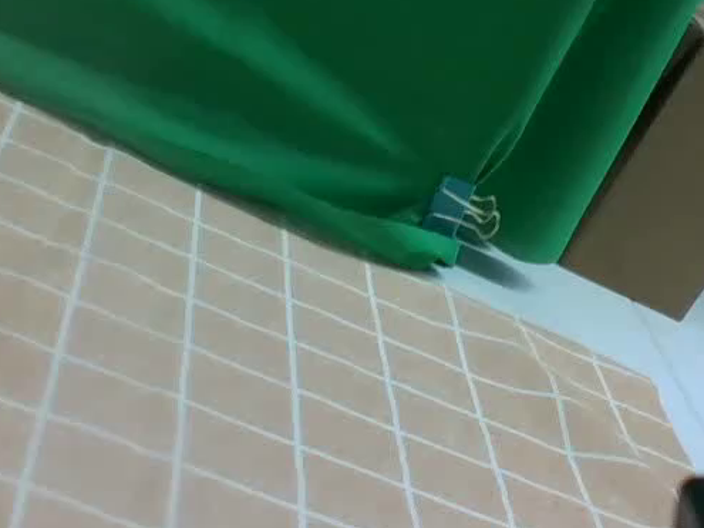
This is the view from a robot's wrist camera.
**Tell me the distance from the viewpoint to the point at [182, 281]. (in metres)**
0.464

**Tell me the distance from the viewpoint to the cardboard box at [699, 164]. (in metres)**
0.667

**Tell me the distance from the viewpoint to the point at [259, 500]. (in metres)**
0.380

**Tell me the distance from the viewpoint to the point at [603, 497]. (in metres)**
0.485

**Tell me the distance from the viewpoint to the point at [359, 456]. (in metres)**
0.426

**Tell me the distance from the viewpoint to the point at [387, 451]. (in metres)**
0.437

